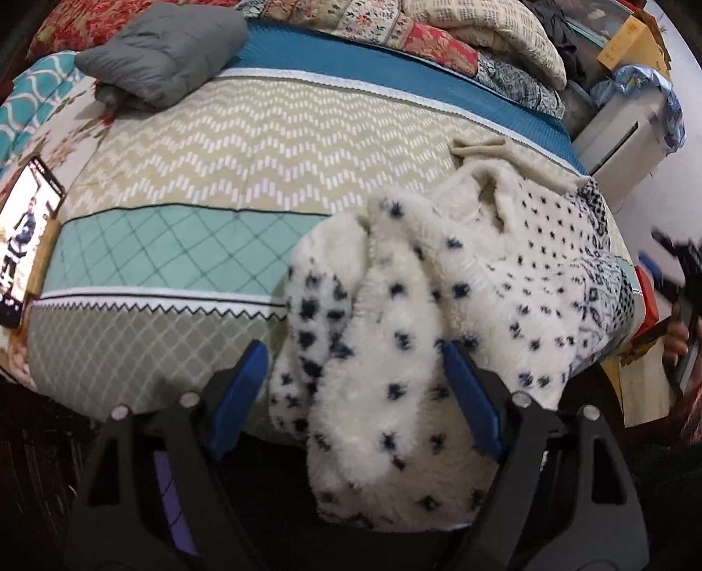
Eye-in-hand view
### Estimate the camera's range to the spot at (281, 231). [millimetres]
about 234 millimetres

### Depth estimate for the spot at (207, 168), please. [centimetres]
about 24.3 centimetres

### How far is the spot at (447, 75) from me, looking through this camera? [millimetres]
about 574 millimetres

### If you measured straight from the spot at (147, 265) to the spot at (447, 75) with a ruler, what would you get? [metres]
about 0.815 metres

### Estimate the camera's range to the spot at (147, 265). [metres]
about 0.183 metres

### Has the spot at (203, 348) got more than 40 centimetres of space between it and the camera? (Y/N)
N

